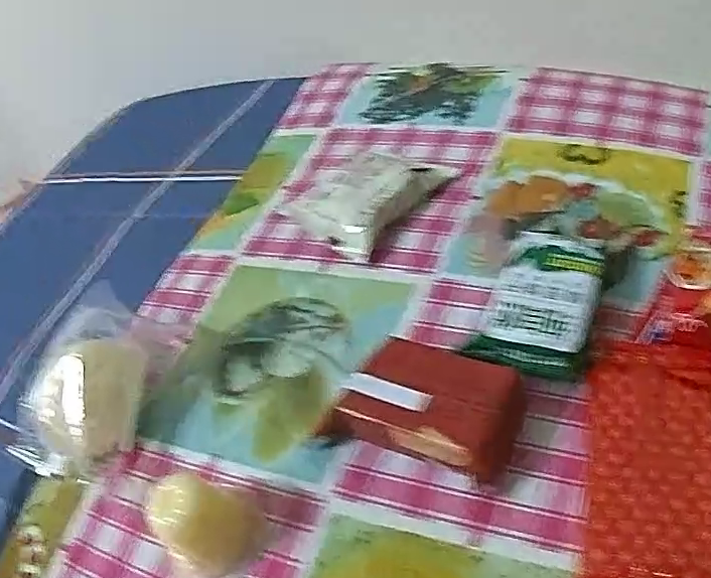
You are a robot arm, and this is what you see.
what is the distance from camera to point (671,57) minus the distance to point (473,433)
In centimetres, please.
Just about 16.1 centimetres.

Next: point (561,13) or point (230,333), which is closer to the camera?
Point (230,333) is nearer.

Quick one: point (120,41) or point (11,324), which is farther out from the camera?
Probably point (120,41).

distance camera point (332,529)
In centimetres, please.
Roughly 22.9 centimetres from the viewpoint.

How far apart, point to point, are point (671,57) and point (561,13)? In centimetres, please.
About 8.3 centimetres apart.

